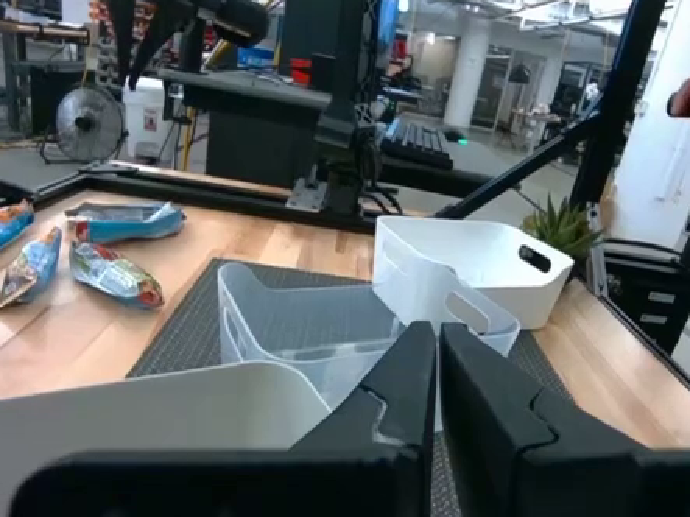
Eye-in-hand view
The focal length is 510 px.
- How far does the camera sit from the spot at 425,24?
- roughly 399.5 centimetres
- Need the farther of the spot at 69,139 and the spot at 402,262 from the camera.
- the spot at 69,139
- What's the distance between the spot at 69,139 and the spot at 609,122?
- roughly 306.7 centimetres
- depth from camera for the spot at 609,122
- roughly 68.8 centimetres
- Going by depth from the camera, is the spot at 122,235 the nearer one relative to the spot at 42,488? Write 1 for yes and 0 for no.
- 0
